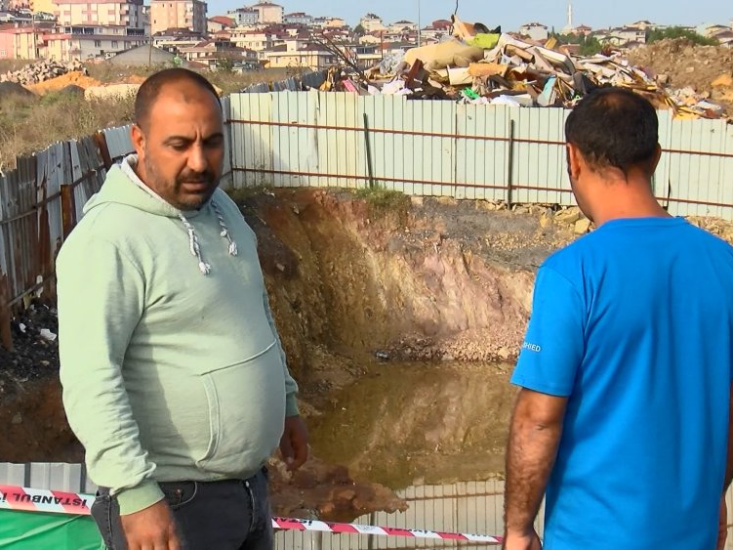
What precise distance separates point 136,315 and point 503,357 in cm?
1120

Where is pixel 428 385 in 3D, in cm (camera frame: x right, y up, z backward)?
(82, -146, -1240)

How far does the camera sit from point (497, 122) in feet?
46.4

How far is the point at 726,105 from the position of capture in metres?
24.3

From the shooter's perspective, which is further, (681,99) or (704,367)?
(681,99)

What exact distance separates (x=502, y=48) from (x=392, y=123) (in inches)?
186

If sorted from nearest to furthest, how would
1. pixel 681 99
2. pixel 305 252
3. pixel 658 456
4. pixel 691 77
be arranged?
pixel 658 456
pixel 305 252
pixel 681 99
pixel 691 77

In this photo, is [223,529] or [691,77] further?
[691,77]

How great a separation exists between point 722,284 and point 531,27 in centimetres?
5277

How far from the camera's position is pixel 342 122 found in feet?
47.7

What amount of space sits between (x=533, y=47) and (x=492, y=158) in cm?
476

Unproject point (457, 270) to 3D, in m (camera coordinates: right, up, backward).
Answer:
(1.33, 0.07, -13.77)

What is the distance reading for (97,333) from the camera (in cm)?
234

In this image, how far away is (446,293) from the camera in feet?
45.1

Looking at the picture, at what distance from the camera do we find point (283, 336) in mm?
12083

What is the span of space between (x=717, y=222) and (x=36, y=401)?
1026 cm

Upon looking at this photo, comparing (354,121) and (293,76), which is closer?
(354,121)

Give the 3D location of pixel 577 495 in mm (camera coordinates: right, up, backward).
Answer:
(555, -580, -2474)

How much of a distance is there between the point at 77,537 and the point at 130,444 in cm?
174

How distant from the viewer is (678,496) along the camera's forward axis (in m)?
2.46

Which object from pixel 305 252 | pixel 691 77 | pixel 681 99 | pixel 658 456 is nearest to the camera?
pixel 658 456

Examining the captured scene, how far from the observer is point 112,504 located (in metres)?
2.50

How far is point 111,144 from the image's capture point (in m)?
10.0
